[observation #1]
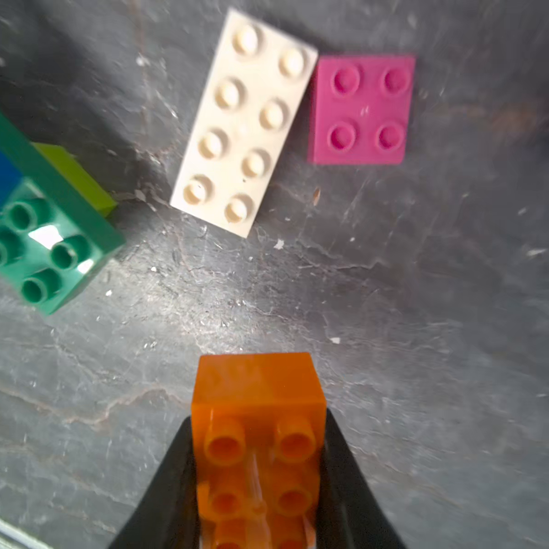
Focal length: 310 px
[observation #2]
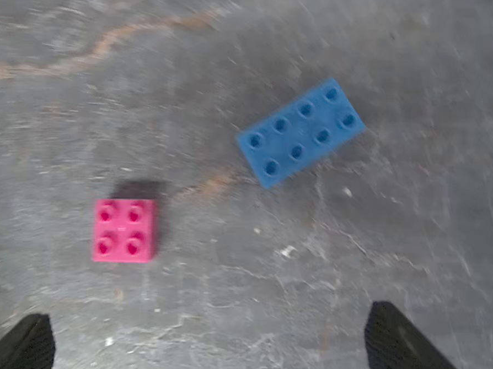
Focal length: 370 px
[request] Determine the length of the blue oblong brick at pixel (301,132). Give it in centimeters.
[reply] 6.5 centimetres.
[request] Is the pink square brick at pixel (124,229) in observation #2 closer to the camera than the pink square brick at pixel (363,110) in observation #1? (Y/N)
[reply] N.
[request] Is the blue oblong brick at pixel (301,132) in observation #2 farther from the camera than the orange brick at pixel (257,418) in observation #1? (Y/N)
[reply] Y.
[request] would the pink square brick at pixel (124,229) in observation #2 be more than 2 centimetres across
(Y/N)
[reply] Y.
